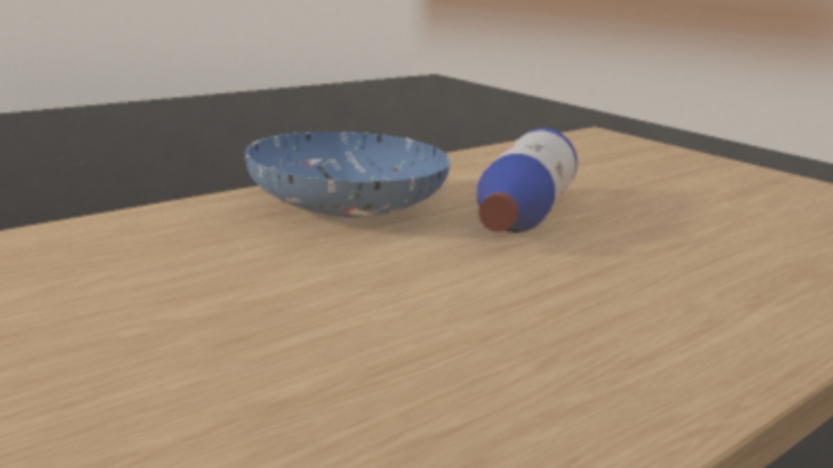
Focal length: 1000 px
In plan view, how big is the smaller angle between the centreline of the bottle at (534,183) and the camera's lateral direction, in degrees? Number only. 72
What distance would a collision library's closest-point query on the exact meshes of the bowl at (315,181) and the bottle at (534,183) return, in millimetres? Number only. 30
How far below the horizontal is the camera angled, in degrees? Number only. 18
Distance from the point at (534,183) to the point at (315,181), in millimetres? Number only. 179
